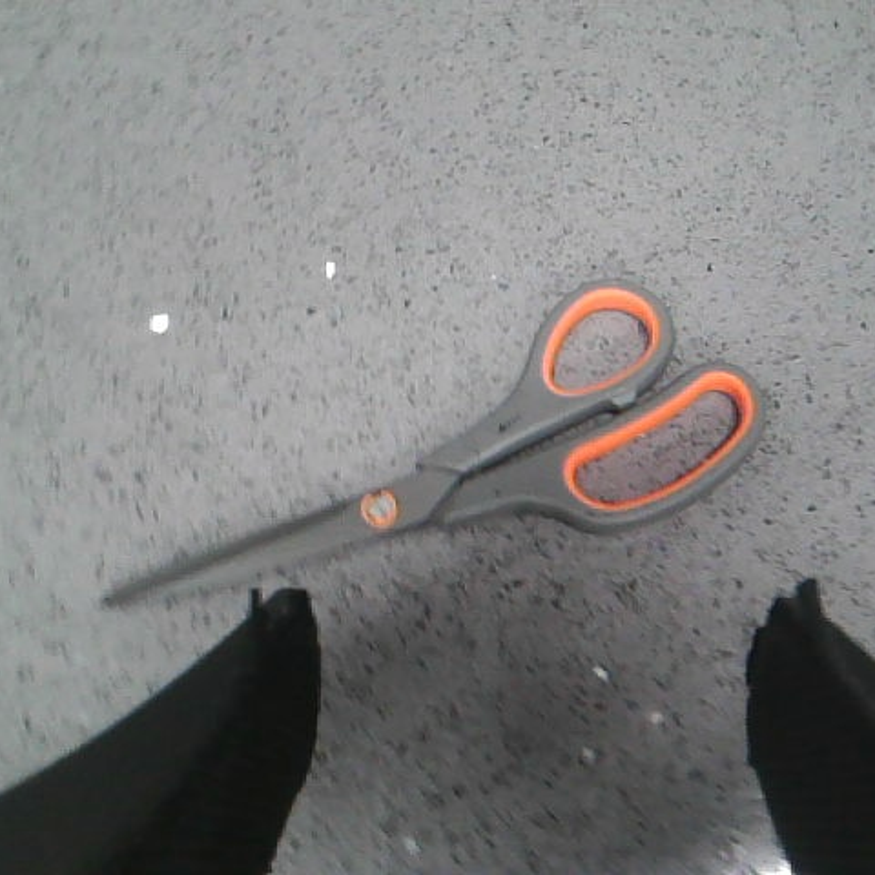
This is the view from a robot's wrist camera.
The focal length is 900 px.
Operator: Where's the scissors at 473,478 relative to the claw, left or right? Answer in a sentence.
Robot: The side of the gripper that the scissors at 473,478 is on is the left.
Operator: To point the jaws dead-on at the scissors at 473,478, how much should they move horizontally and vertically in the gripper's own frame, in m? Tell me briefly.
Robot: It's 0.018 meters left and 0.043 meters down.
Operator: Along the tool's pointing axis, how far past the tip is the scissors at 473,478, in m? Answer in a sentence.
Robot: Along the gripper's pointing direction, the scissors at 473,478 lies ahead of the fingertips by 0.144 meters.
